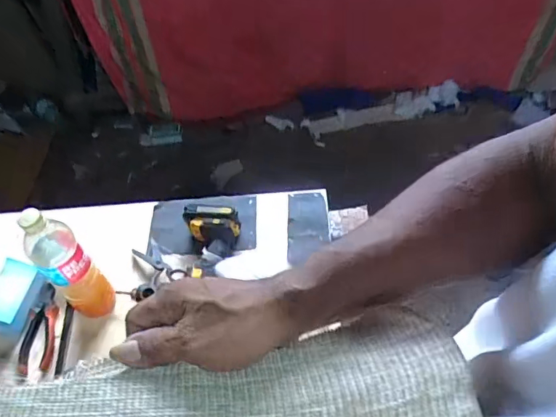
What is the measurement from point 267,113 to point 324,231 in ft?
3.014

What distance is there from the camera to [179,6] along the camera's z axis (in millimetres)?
1614

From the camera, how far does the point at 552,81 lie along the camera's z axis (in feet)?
5.505

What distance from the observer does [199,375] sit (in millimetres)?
320

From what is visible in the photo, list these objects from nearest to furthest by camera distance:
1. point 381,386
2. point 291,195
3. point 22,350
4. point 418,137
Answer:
point 381,386 < point 22,350 < point 291,195 < point 418,137

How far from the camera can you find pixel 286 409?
297 mm

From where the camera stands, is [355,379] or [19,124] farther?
[19,124]

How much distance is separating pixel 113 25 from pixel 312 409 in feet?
5.108

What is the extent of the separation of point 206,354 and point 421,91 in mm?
1655

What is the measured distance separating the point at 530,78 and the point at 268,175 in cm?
98.3

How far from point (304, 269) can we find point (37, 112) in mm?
1785

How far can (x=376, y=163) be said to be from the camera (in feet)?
5.680

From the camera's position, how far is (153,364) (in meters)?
0.330

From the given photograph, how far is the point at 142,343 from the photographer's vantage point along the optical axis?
32.9cm

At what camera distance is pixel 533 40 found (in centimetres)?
154.3

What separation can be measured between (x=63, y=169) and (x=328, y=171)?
0.971m

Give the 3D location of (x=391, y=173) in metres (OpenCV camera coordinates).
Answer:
(0.412, -0.128, 1.736)

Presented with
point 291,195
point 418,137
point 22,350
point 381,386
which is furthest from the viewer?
point 418,137

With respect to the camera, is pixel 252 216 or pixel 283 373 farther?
pixel 252 216

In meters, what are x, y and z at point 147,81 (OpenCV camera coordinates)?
(-0.461, -0.450, 1.684)

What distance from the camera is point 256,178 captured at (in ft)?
5.858

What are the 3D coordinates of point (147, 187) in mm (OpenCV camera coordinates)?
(-490, -81, 1801)

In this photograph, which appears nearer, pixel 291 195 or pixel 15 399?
pixel 15 399
